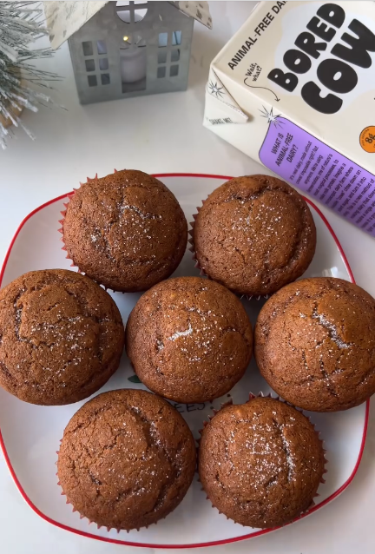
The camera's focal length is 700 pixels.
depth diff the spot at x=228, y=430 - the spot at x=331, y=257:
-69 millimetres
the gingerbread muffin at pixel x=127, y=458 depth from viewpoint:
380 millimetres
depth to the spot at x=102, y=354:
403 millimetres
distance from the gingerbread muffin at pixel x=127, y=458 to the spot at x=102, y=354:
61 millimetres
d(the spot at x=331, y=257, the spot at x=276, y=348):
95 millimetres
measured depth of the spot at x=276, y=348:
401 millimetres
